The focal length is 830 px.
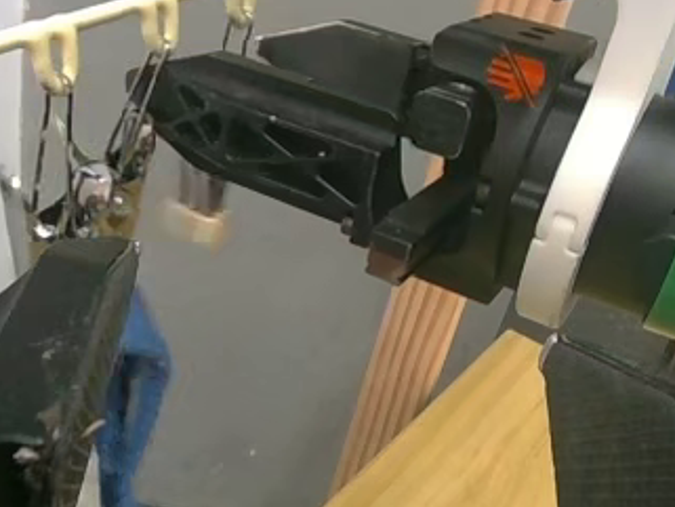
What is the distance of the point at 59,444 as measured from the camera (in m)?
0.062

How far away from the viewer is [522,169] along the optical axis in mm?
167

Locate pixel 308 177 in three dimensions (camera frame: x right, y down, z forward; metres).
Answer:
(-0.006, -0.016, 0.178)

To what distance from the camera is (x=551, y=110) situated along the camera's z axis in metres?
0.167

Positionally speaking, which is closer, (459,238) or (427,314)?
(459,238)

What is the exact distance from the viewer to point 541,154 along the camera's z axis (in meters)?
0.166

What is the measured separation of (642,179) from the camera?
0.157 meters

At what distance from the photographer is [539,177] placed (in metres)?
0.166

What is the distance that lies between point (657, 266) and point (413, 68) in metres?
0.063

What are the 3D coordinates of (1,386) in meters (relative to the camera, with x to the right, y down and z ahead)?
(-0.027, 0.011, 0.065)

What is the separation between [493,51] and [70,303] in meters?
0.118

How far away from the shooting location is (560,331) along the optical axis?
3.88 inches

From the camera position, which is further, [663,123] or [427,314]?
[427,314]

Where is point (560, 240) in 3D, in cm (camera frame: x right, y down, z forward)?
(4.2, -0.2, 16.2)

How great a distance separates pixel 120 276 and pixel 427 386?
616 millimetres

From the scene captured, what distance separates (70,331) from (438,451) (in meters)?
0.459

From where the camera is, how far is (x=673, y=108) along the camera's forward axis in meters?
0.163

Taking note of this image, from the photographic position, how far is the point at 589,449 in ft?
0.290

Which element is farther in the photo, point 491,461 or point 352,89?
point 491,461

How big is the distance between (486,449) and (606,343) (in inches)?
17.20

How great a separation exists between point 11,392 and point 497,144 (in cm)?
12.3
